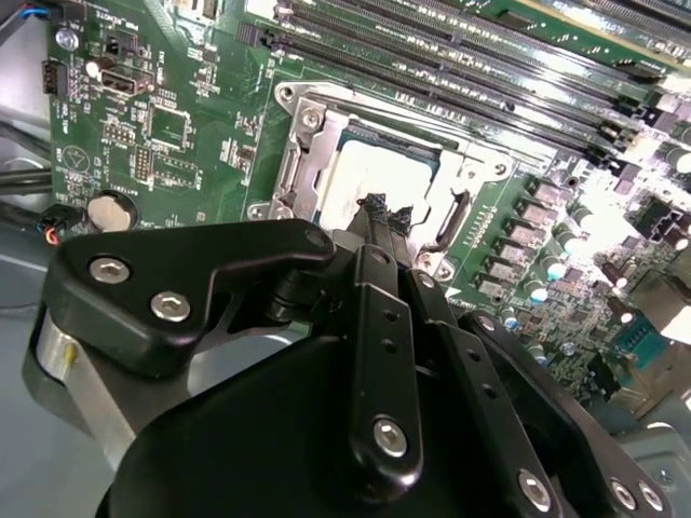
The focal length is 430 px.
Taking 0.05m as the threshold, is the surface at (292, 315) beyond it from the camera?
yep
Give me the depth of the surface at (650, 353).
The surface at (650, 353) has a depth from the camera of 0.213m.
Relative to the surface at (180, 318), how far back does the surface at (597, 177) sit?
The offset in depth of the surface at (597, 177) relative to the surface at (180, 318) is 0.111m.
Who's closer to the camera, the surface at (619, 288) or the surface at (437, 181)?
Measured from the camera, the closer of the surface at (619, 288) and the surface at (437, 181) is the surface at (437, 181).
Checking: how far is the surface at (437, 181) from the surface at (180, 318)?
The estimated distance from the surface at (180, 318) to the surface at (437, 181) is 0.134m.
Give the depth of the surface at (596, 230) relative to the camera.
Seen from the camera, the surface at (596, 230) lies at a depth of 0.192m.
How far is the surface at (596, 230) away from the surface at (597, 177)?
distance from the surface at (596, 230) to the surface at (597, 177) is roughly 0.026m
